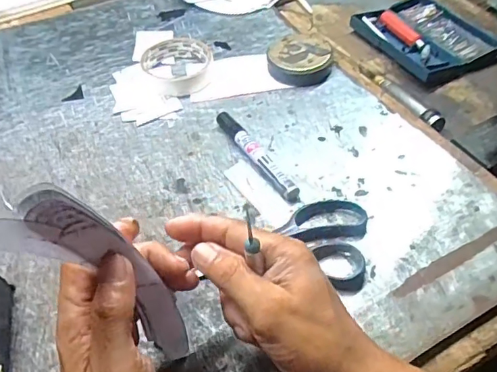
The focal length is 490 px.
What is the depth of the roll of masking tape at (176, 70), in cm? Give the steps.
Opposite edges: (139, 61), (212, 61)
Real span ≈ 8.7 cm
Apparent span = 212 − 139 = 73 px
Depth = focal length × real span ÷ apparent span = 490 × 8.7 ÷ 73 = 58.4 cm
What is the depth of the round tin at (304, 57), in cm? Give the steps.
Opposite edges: (266, 60), (333, 60)
Real span ≈ 7.9 cm
Apparent span = 333 − 266 = 67 px
Depth = focal length × real span ÷ apparent span = 490 × 7.9 ÷ 67 = 57.8 cm
